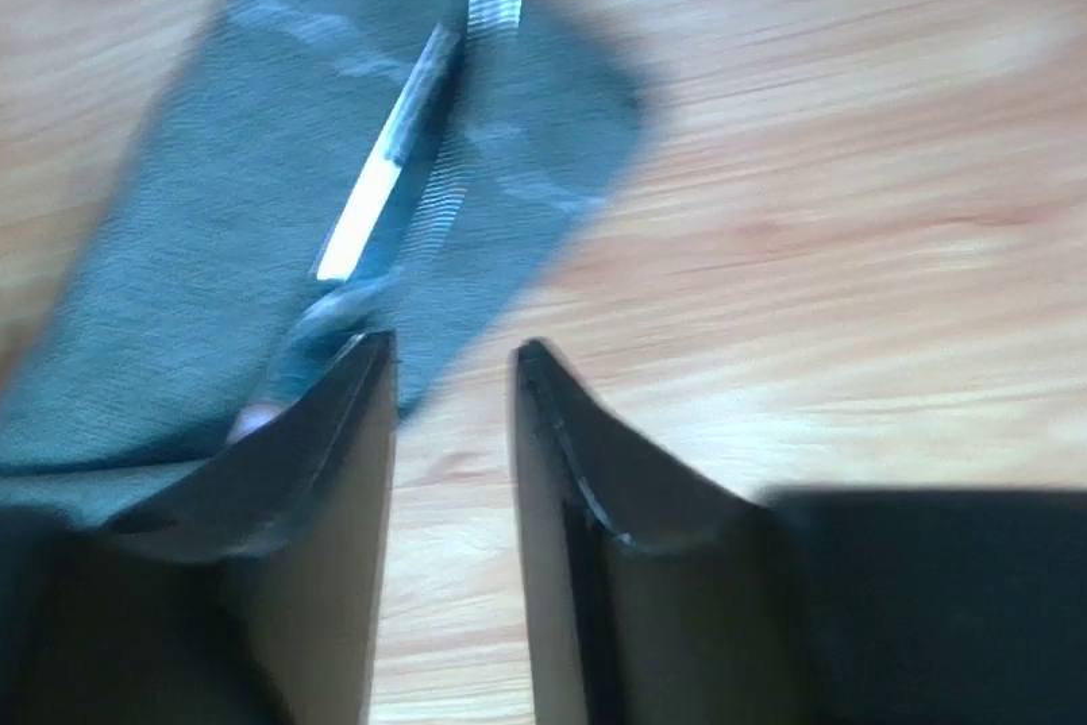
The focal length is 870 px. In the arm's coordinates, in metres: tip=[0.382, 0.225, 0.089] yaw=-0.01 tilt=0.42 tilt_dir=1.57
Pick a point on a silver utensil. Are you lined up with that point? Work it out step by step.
Silver utensil: at (382, 189)
Where the gripper would land: (453, 236)
Gap right in the picture ≈ -0.015 m
Gap up in the picture ≈ 0.011 m
Picture right, in the arm's axes = (cos(yaw), sin(yaw)) = (cos(-0.01), sin(-0.01)) = (1.000, -0.010)
Picture up, in the arm's axes = (-sin(yaw), cos(yaw)) = (0.010, 1.000)
Move = gap right * picture right + gap up * picture up = -0.015 * (1.000, -0.010) + 0.011 * (0.010, 1.000) = (-0.015, 0.011) m
Goal = tip + move = (0.382, 0.225) + (-0.015, 0.011) = (0.367, 0.236) m
Length of the move = sqrt((-0.015)^2 + 0.011^2) = 0.019 m
Lined up (within 0.02 m)? 0.019 < 0.02, so yes
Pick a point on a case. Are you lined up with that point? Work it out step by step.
Case: at (211, 282)
Where the gripper would land: (453, 236)
Gap right in the picture ≈ -0.056 m
Gap up in the picture ≈ -0.012 m
Picture right, in the arm's axes = (cos(yaw), sin(yaw)) = (cos(-0.01), sin(-0.01)) = (1.000, -0.010)
Picture up, in the arm's axes = (-sin(yaw), cos(yaw)) = (0.010, 1.000)
Move = gap right * picture right + gap up * picture up = -0.056 * (1.000, -0.010) + (-0.012) * (0.010, 1.000) = (-0.056, -0.011) m
Goal = tip + move = (0.382, 0.225) + (-0.056, -0.011) = (0.326, 0.214) m
Length of the move = sqrt((-0.056)^2 + (-0.011)^2) = 0.057 m
Lined up (within 0.02 m)? 0.057 >= 0.02, so no
